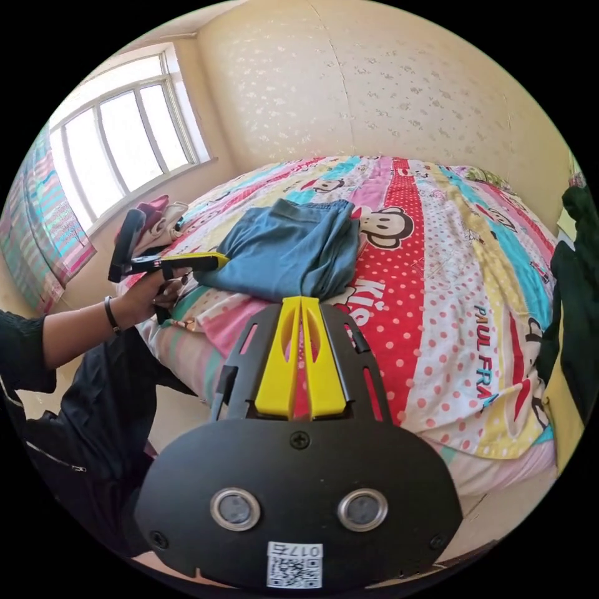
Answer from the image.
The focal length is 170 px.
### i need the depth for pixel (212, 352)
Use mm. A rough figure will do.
about 180 mm

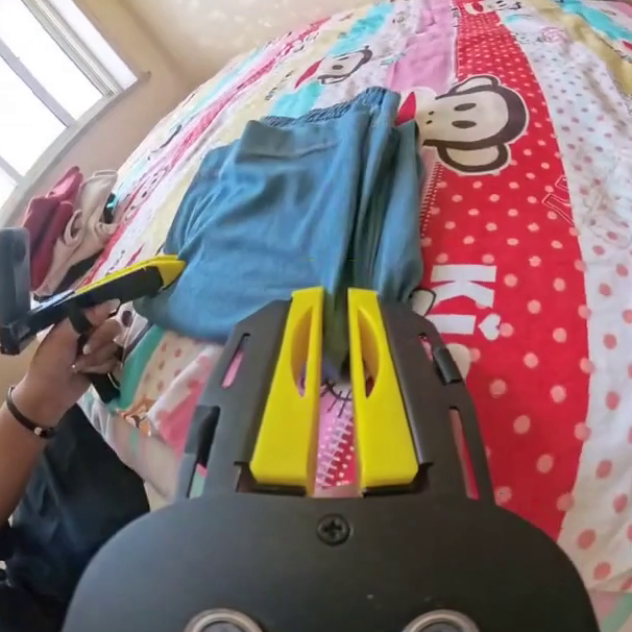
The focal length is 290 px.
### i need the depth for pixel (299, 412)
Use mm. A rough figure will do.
about 74 mm

